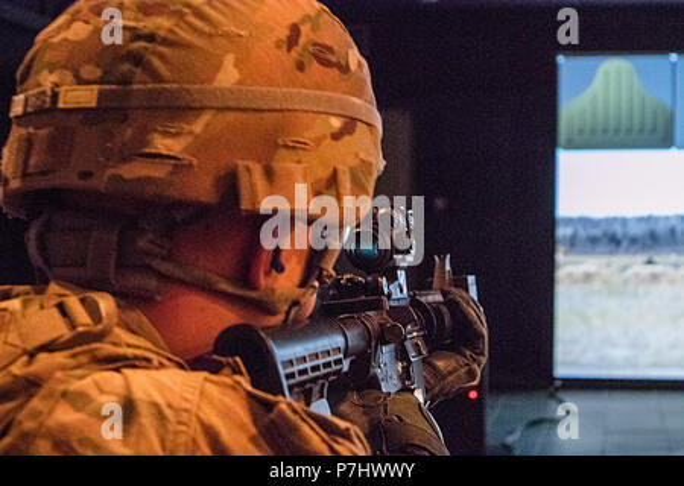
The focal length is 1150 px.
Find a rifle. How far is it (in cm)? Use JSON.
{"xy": [356, 327], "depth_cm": 106.0}
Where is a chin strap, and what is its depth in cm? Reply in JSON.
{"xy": [148, 263], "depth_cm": 87.2}
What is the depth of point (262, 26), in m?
0.88
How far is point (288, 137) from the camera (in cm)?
88.9
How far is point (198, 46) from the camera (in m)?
0.87
